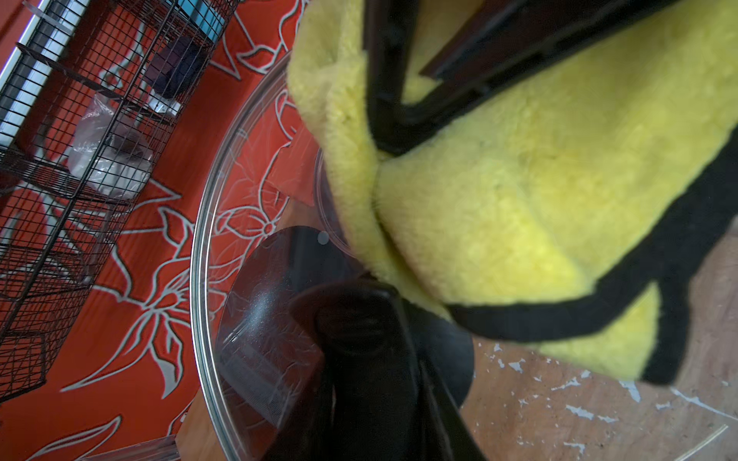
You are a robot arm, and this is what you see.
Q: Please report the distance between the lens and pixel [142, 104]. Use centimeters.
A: It's roughly 32.4 centimeters from the lens.
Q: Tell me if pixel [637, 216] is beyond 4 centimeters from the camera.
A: Yes
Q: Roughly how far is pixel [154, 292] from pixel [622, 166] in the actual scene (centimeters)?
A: 60.5 centimeters or so.
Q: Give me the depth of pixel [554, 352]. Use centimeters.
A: 6.4 centimeters, roughly.
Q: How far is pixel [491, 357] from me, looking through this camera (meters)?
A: The depth is 0.297 meters.
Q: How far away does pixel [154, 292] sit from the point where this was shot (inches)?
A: I'd say 17.8 inches.
